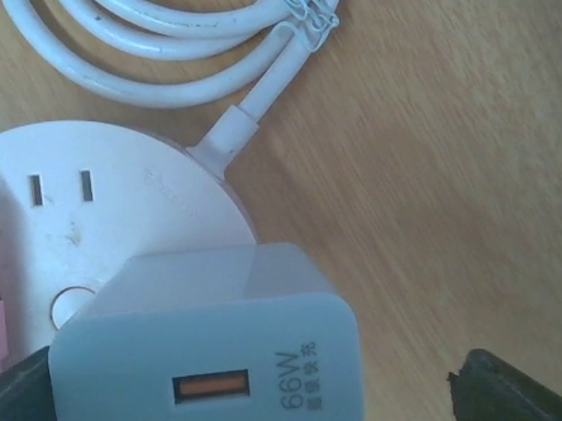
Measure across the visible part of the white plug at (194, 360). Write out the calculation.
True size ≈ 4.8 cm
Opposite edges: (52, 381), (357, 338)
Size in pixels = √((357 - 52)² + (381 - 338)²) = 308 px
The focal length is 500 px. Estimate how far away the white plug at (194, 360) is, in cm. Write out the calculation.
Depth = focal length · true size / size in pixels = 500 · 4.8 / 308 = 7.8 cm
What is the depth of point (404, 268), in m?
0.162
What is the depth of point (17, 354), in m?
0.127
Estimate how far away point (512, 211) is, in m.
0.163
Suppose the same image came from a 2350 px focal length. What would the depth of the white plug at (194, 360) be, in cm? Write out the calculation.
Depth = focal length · true size / size in pixels = 2350 · 4.8 / 308 = 36.6 cm
